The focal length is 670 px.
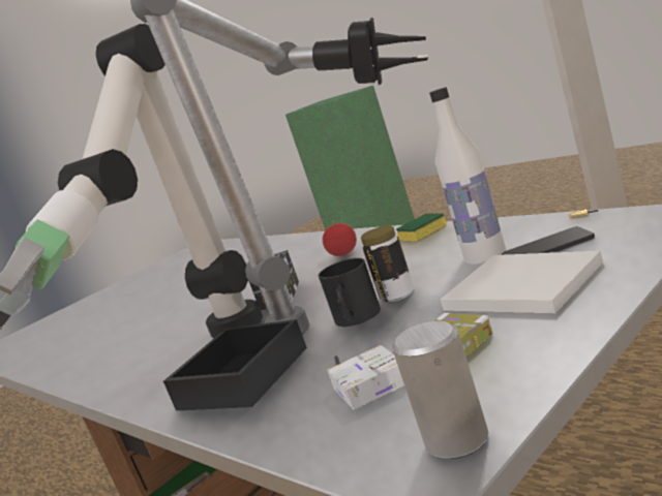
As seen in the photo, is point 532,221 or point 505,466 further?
point 532,221

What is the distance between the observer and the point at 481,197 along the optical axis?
1119mm

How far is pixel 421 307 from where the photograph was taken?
104.7 cm

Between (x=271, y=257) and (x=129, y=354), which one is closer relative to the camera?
(x=271, y=257)

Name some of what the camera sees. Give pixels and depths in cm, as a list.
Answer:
- jar (387,264): 108.7 cm
- bin (232,360): 109.0 cm
- mug (350,291): 105.2 cm
- phone (553,242): 110.5 cm

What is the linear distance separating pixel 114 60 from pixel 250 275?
0.42 m

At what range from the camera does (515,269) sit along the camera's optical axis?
101.4 cm

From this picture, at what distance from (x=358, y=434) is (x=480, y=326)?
224 millimetres

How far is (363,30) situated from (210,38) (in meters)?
0.28

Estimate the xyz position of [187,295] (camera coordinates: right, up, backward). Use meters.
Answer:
(-0.345, -0.113, -1.605)

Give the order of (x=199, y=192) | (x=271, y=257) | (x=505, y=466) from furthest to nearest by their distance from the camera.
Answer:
1. (x=199, y=192)
2. (x=271, y=257)
3. (x=505, y=466)

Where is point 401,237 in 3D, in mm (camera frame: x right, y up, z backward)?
(152, 23, -1432)

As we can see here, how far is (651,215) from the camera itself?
110.0 centimetres

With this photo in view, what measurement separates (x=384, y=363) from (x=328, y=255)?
707 millimetres

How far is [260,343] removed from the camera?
1.07m

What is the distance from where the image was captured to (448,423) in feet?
2.08

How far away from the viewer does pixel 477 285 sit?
3.283 ft

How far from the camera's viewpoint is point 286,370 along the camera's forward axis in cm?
98.5
